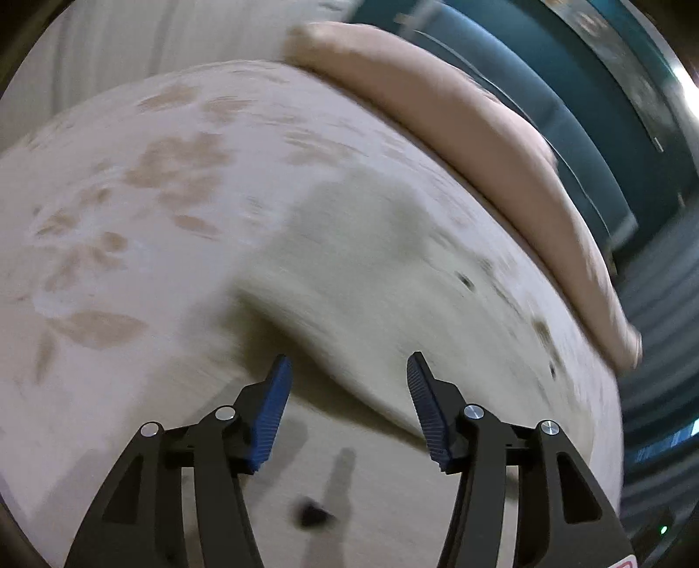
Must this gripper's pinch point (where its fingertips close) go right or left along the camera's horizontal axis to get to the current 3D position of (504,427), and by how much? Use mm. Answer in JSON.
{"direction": "right", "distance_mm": 48}

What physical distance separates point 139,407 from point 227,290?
0.277 feet

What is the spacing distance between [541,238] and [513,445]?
62.1 cm

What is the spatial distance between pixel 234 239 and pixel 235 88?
0.278 meters

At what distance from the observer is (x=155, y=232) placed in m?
0.135

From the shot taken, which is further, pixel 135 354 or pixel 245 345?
pixel 245 345

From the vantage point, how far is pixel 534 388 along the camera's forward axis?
0.875ft

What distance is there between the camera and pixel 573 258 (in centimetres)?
49.4

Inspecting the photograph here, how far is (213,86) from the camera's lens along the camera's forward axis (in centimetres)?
24.6

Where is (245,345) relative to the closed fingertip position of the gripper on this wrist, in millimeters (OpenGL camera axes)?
(-57, 6, -6)

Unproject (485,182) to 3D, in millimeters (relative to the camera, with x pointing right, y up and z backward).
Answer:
(285, 234, -489)

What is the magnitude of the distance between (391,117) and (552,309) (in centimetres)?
52.3

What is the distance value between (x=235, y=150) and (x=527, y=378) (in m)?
0.401

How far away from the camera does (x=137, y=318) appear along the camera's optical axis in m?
0.109

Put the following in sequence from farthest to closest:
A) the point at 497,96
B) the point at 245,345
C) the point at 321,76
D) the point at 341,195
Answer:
the point at 497,96 > the point at 321,76 > the point at 341,195 > the point at 245,345

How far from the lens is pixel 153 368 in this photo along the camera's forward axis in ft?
0.339

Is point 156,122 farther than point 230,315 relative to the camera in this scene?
Yes

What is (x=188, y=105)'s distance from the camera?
205 millimetres

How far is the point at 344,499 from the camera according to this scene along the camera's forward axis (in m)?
0.117

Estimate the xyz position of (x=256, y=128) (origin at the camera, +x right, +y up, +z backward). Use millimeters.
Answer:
(-103, 179, -240)

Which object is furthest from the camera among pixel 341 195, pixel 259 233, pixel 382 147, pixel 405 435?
pixel 382 147

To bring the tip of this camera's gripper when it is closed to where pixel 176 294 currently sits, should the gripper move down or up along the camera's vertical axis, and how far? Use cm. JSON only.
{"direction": "up", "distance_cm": 3.4}

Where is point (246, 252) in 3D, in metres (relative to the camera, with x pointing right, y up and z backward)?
(-0.068, 0.026, -0.165)

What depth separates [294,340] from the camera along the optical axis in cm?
15.3

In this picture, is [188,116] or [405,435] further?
[188,116]

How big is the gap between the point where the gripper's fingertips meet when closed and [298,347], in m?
0.038

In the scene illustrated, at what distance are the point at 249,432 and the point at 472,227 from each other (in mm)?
415
